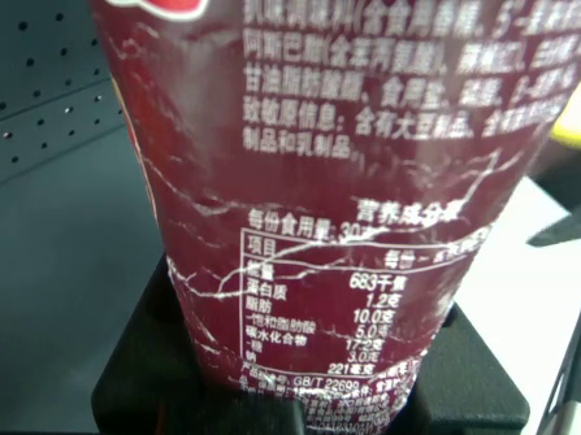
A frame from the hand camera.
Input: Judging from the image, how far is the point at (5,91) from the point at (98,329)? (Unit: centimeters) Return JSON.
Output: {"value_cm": 15.9}
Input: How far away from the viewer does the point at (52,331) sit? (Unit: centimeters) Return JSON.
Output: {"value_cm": 22.7}
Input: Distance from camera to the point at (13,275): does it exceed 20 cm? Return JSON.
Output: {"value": true}
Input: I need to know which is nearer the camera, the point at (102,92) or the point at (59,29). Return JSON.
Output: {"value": "point at (59,29)"}
